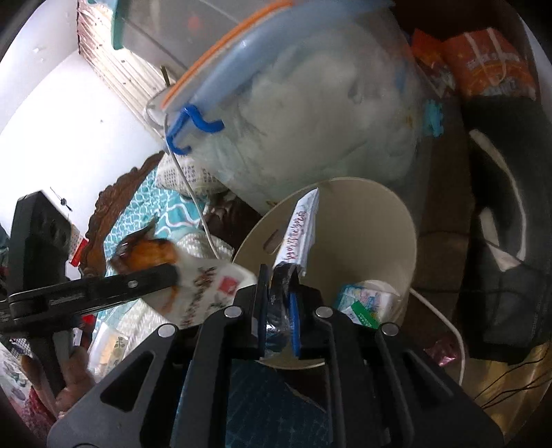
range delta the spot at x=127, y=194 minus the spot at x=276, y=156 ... 165 centimetres.
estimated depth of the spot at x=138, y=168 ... 202 centimetres.
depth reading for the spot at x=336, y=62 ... 13 centimetres.
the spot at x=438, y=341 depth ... 20 centimetres.
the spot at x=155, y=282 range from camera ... 13 centimetres.
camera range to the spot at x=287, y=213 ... 28 centimetres.
